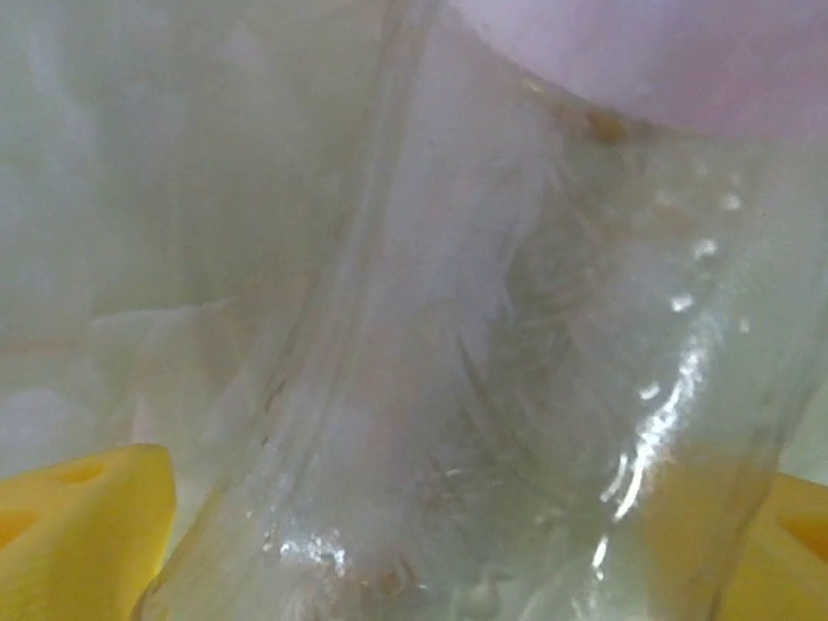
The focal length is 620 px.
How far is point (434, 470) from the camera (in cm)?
10.0
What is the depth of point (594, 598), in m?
0.102
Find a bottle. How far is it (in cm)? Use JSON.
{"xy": [586, 304], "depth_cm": 10.1}
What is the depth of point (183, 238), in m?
0.103
